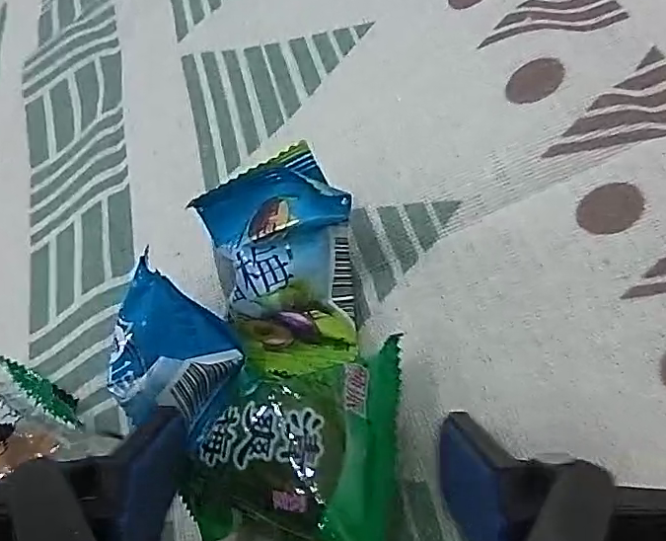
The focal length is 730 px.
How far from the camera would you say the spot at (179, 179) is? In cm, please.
The camera is 24.6cm from the spot at (179, 179).
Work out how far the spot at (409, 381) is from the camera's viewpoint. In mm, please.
The depth is 178mm.
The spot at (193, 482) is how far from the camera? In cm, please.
That's 15.6cm.
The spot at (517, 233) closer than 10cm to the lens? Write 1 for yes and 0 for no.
0
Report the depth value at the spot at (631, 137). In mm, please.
Around 181mm.
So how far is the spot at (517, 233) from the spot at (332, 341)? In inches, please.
About 2.1in, straight-line.
